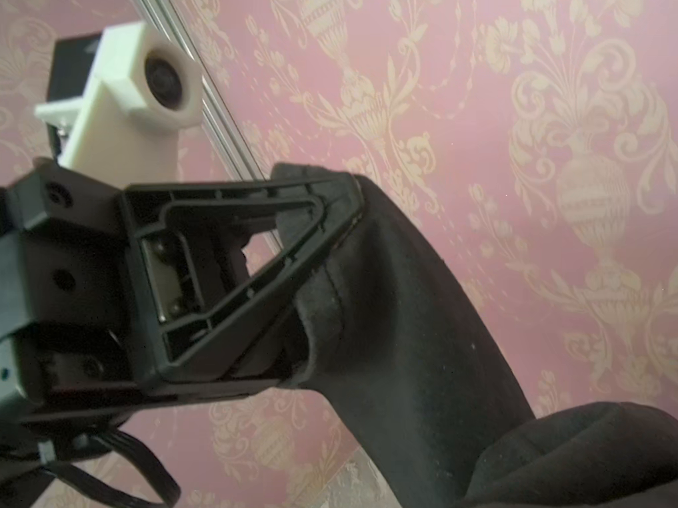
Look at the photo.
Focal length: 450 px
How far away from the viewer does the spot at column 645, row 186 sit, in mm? approximately 383 mm
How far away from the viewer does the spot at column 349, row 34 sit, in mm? approximately 579 mm
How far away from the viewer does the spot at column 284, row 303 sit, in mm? approximately 164 mm
